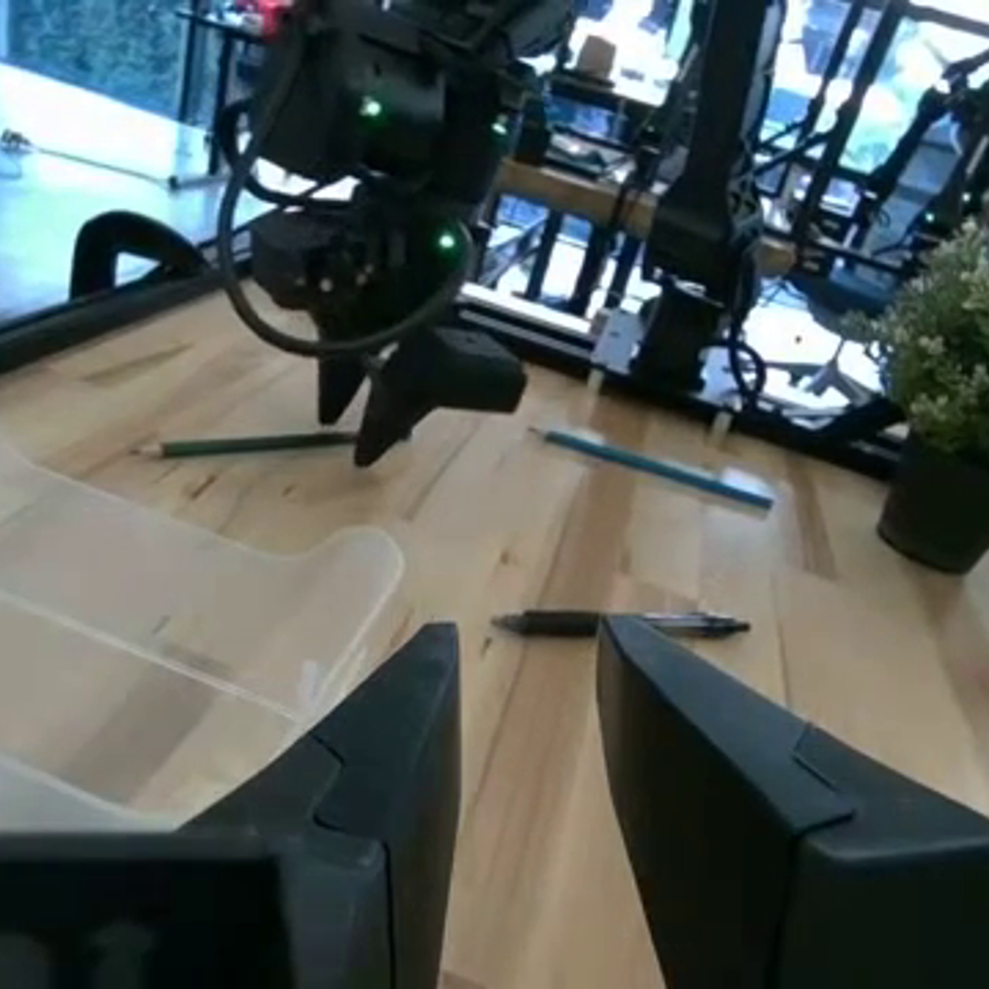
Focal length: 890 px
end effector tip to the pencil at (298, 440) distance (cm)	41.8
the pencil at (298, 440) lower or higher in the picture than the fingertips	higher
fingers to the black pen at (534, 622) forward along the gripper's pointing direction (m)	0.271
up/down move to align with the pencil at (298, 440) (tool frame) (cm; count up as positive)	-8.6
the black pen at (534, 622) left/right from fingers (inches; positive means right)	1.2
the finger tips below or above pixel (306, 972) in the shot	above
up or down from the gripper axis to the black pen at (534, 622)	down
